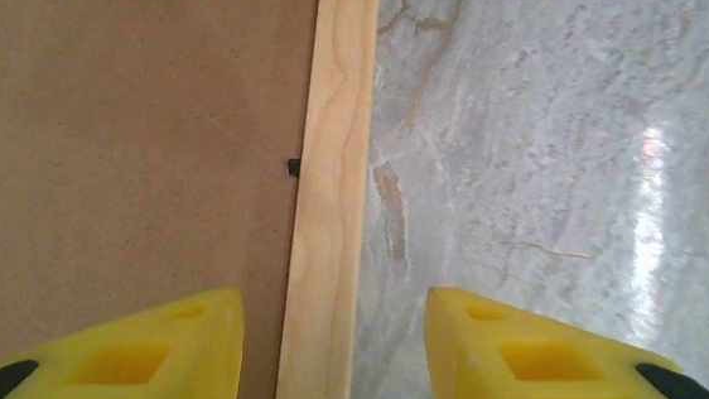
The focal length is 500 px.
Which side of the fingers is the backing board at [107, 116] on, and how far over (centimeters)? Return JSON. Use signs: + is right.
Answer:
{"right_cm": -6.2}
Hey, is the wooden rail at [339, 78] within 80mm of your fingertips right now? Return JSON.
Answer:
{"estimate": true}
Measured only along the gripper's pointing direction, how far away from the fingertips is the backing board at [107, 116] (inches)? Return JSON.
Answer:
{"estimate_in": 2.1}
